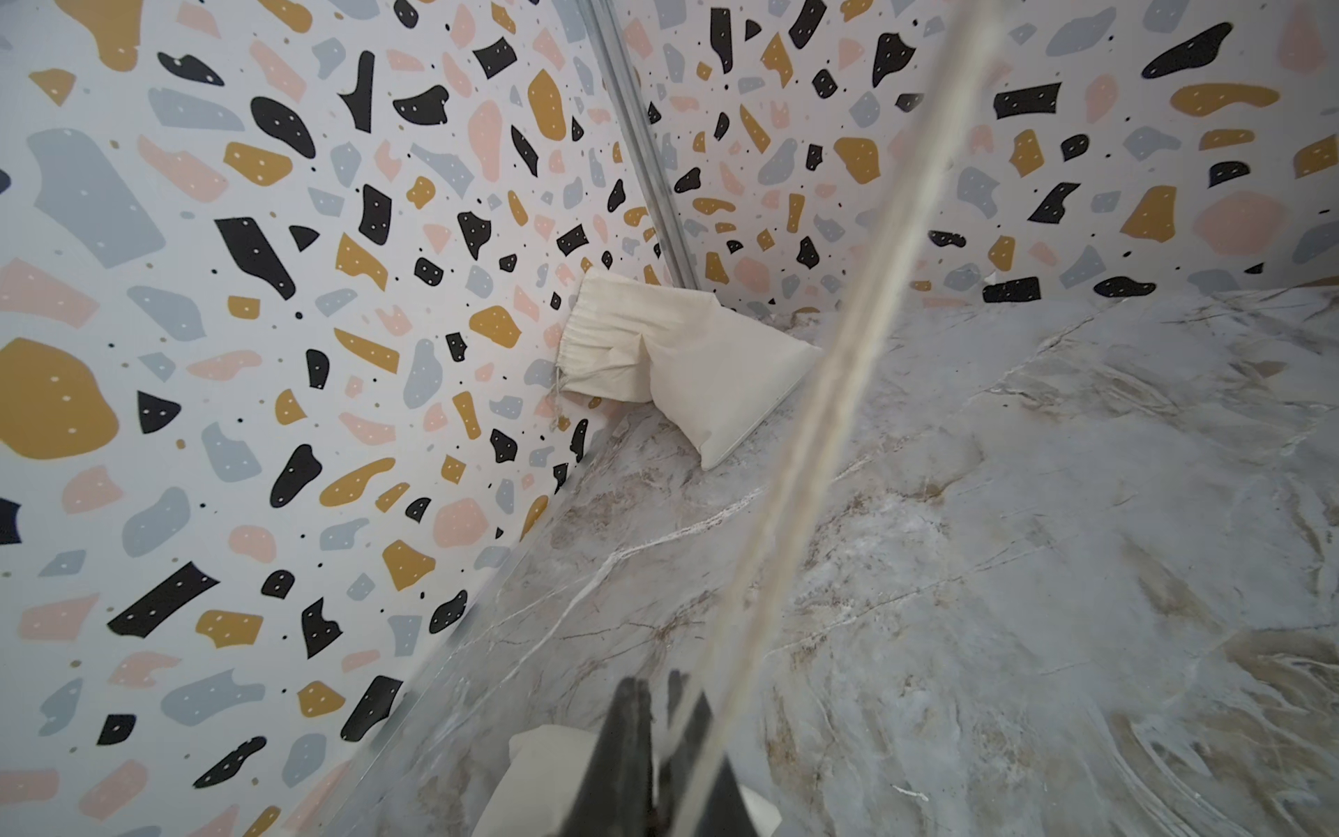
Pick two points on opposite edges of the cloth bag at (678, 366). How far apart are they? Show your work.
True size ≈ 27.0 cm
Endpoints: (572, 312), (768, 412)
Size in pixels = √((768 − 572)² + (412 − 312)²) = 220 px
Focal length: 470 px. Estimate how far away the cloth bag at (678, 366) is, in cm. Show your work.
Depth = focal length × true size / size in pixels = 470 × 27.0 / 220 = 57.7 cm
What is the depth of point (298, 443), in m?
0.38
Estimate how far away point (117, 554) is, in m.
0.30
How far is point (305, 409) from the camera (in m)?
0.38
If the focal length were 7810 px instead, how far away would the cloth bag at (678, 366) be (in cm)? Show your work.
Depth = focal length × true size / size in pixels = 7810 × 27.0 / 220 = 958.5 cm
